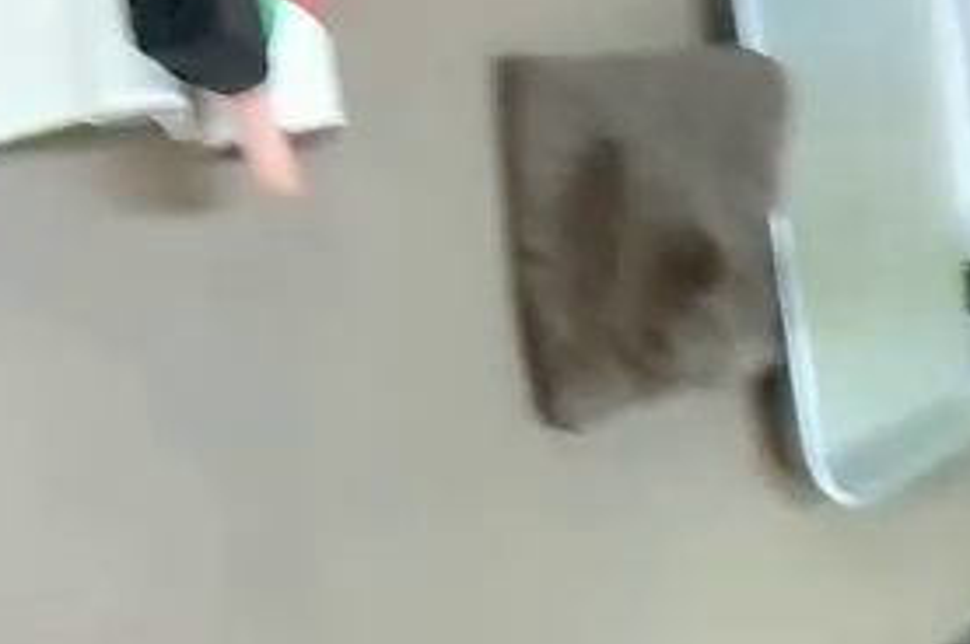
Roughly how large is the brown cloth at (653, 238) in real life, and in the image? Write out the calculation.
True span ≈ 15.3 cm
Edges: (640, 55), (664, 390)
Apparent span = √((664 - 640)² + (390 - 55)²) = 336 px
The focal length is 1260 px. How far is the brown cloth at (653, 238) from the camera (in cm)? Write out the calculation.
Distance = focal length · true span / apparent span = 1260 · 15.3 / 336 = 57.4 cm
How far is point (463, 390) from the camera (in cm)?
50.4
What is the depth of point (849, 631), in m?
0.728
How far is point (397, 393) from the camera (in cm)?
47.8
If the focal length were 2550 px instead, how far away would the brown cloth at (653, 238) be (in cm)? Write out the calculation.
Distance = focal length · true span / apparent span = 2550 · 15.3 / 336 = 116.1 cm
